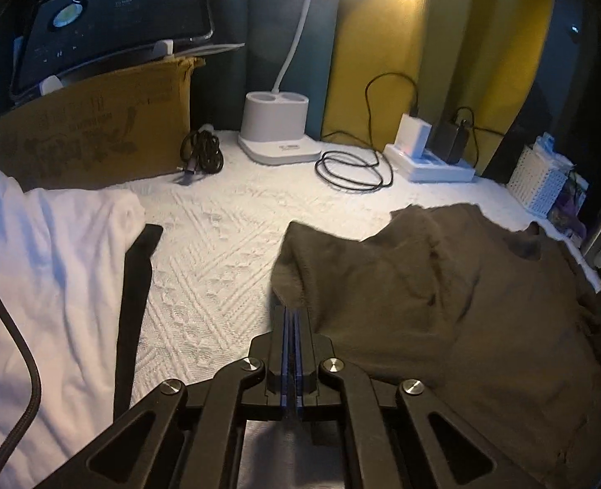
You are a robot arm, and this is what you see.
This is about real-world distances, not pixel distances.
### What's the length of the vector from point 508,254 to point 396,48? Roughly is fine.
About 31 cm

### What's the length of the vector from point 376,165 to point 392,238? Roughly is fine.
About 17 cm

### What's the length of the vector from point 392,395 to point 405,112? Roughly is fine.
About 39 cm

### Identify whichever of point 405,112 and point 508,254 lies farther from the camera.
Point 405,112

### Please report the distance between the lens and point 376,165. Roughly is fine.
About 35 cm

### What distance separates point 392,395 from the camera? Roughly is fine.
About 7 cm

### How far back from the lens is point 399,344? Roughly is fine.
About 14 cm

